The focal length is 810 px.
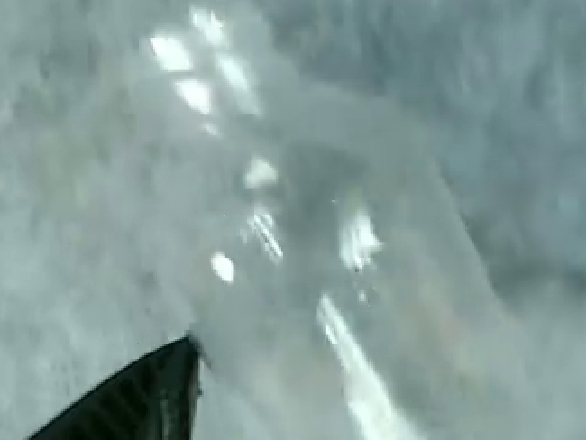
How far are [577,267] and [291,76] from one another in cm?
6.1

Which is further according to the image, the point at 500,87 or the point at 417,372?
the point at 417,372

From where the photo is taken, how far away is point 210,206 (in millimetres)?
140

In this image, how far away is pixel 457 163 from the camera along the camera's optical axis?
0.136 m

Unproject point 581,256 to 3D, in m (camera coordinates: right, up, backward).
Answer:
(0.050, -0.006, -0.144)

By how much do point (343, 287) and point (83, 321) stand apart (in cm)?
4.9

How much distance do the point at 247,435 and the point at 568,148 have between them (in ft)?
0.268

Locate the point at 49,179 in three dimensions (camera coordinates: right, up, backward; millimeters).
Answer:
(-42, 7, -138)

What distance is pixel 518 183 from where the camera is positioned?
13.8cm

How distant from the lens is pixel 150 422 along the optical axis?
105mm

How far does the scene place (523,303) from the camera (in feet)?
0.486

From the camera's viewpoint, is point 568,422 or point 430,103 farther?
point 568,422

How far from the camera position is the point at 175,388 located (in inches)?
4.51

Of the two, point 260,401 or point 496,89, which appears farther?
point 260,401

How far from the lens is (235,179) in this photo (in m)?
0.138

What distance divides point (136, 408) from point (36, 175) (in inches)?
1.97

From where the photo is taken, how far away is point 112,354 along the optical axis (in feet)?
0.506

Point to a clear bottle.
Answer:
[307,219]
